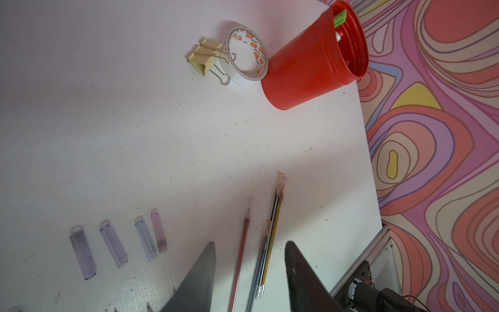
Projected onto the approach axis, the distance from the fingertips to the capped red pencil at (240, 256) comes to 12.2 centimetres.
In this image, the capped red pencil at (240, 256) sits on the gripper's left.
